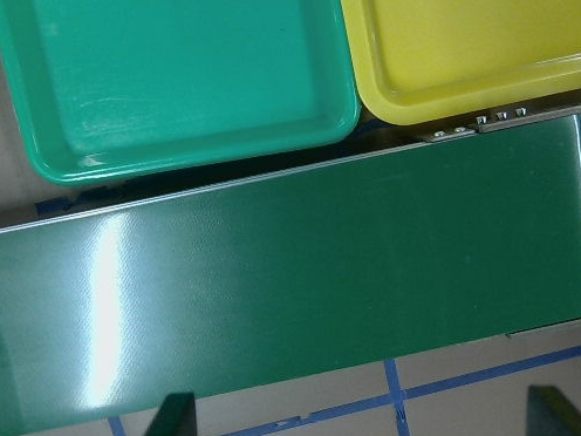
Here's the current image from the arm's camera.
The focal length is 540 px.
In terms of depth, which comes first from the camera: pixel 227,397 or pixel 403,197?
Pixel 403,197
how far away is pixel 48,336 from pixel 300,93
~25.7 centimeters
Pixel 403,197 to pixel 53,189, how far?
~27.6 centimeters
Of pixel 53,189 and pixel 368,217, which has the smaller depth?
Pixel 368,217
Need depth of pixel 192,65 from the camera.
~42.1 centimeters
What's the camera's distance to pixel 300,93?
~42.7 centimeters
